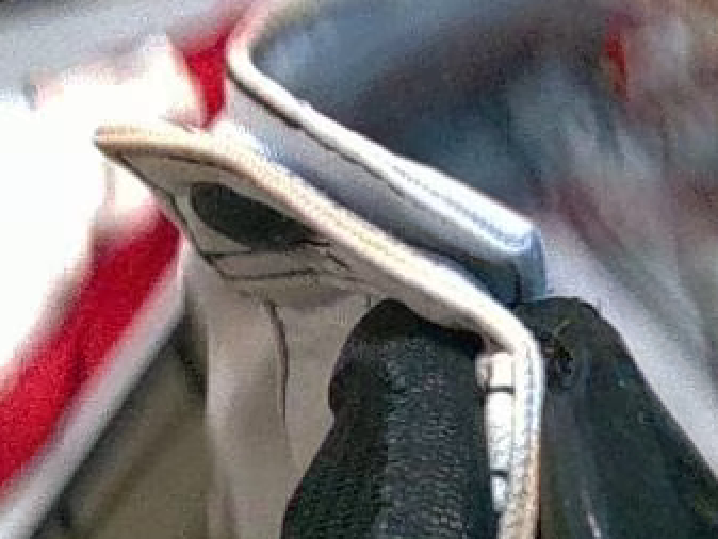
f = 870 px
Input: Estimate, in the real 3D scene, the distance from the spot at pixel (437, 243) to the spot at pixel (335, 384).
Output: 1.6 cm.
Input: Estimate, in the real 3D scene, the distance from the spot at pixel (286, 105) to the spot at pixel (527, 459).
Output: 4.1 cm.
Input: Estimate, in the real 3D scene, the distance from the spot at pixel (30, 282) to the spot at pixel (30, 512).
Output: 15.7 cm.
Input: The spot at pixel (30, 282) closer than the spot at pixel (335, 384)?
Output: No.
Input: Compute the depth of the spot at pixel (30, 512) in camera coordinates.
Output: 37.8 cm.
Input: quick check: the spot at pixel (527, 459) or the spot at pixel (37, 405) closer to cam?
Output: The spot at pixel (527, 459).
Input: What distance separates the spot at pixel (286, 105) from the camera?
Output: 8.4 cm.
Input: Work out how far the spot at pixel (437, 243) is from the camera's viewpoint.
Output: 7.8 cm.
